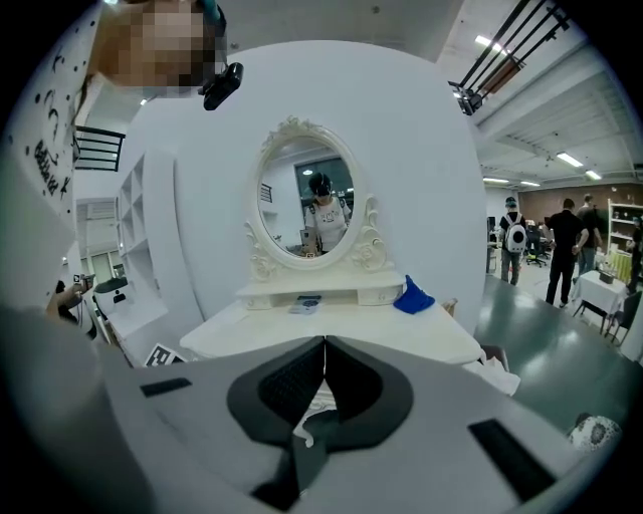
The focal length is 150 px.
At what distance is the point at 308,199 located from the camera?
0.66 metres

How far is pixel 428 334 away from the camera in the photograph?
34.9cm

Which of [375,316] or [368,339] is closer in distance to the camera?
[368,339]

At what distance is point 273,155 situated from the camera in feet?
2.04

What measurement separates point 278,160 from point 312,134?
7.89 inches

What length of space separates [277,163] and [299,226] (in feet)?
1.09

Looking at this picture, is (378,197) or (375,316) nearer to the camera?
(375,316)

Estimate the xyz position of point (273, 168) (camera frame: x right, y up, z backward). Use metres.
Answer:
(-0.242, 0.445, -0.648)

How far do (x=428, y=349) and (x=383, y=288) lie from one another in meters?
0.26

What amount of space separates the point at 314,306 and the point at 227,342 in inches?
14.18

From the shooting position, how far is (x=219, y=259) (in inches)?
32.32

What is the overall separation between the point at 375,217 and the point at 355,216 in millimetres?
83

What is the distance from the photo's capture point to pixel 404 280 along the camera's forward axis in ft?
1.72

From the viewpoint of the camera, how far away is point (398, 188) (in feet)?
1.88

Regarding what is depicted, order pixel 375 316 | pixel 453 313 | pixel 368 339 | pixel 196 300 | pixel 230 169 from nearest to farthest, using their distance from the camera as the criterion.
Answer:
pixel 368 339
pixel 375 316
pixel 453 313
pixel 230 169
pixel 196 300

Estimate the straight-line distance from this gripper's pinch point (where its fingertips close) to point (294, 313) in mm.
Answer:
521

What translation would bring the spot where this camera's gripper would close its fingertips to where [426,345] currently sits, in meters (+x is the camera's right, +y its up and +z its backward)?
(0.268, -0.166, -0.208)

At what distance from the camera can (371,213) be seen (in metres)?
0.59

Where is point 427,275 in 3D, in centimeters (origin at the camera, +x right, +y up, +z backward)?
(47.3, -7.0, -61.6)

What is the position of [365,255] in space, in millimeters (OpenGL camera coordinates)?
(175, 20, -630)

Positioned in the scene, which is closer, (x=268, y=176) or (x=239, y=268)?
(x=268, y=176)

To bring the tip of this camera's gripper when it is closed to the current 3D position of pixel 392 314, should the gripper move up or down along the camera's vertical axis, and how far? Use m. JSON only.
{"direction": "down", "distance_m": 0.135}

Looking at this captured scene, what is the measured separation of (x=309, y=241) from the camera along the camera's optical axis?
2.286 ft

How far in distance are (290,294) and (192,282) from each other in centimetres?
85.6

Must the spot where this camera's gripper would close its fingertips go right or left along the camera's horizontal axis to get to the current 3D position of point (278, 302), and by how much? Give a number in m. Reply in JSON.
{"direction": "left", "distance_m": 0.207}

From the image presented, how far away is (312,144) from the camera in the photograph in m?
0.59

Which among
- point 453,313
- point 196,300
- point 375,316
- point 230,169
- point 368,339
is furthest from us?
point 196,300
